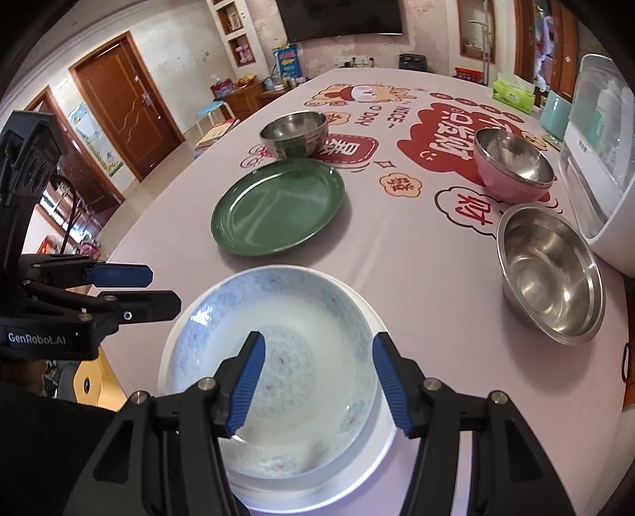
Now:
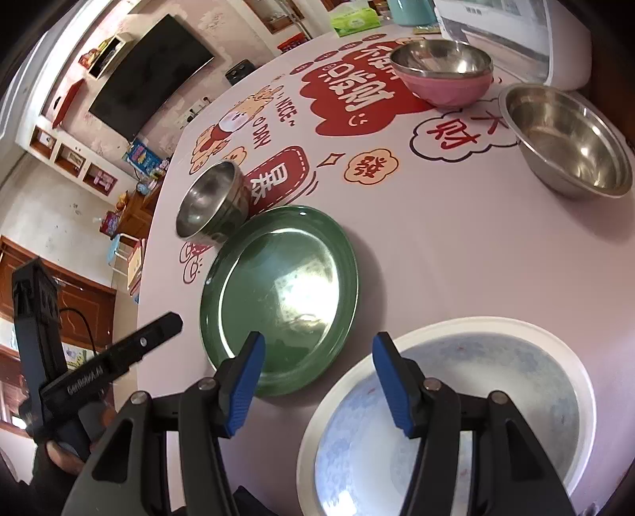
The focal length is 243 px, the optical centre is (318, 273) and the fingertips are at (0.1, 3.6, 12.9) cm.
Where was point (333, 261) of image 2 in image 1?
[321, 210]
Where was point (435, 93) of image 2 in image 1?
[485, 175]
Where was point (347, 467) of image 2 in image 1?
[220, 317]
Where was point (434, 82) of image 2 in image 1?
[488, 166]
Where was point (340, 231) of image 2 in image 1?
[340, 199]
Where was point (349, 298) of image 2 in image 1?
[306, 231]
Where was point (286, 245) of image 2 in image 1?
[310, 186]
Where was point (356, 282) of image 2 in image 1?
[318, 229]
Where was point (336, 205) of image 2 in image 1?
[358, 189]
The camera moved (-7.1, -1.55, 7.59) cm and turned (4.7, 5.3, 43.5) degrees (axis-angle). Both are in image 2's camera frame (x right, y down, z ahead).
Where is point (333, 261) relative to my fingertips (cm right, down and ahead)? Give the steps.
Same point in image 1: (321, 210)
Lens distortion: small
With the camera's turn undone = (321, 210) rotated by (-4.7, -5.3, -43.5) degrees = (264, 252)
Parallax in x = 264 − 333 = -69 px
Pixels from centre = 264 − 318 = -54 px
Depth = (focal length × move right − pixels from centre × move ahead) ÷ parallax = (243 × (-7.1) − (-54) × 7.59) ÷ (-69) = (-1725.3 − (-409.86)) ÷ (-69) = -1315.44 ÷ (-69) = 19.1 cm
Right of the camera = (x − centre x) × depth ÷ focal length = (333 − 318) × 19.1 ÷ 243 = 1.2 cm
Down from the camera = (y − centre y) × depth ÷ focal length = (261 − 273) × 19.1 ÷ 243 = -0.9 cm
From the fingertips = (right, down, depth) − fingertips = (1.2, -0.9, 19.1) − (0.1, 3.6, 12.9) = (1.1, -4.5, 6.2) cm
Would the fingertips close on that exact spot? no
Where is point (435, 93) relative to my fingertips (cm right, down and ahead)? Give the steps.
Same point in image 1: (485, 175)
Lens distortion: too large to triangulate
Estimated depth ≈ 17.9 cm
Right of the camera ≈ 12.1 cm
Down from the camera ≈ -18.7 cm
From the fingertips = (right, down, depth) − fingertips = (12.1, -18.7, 17.9) − (0.1, 3.6, 12.9) = (12.0, -22.3, 5.0) cm
Would the fingertips close on that exact spot? no
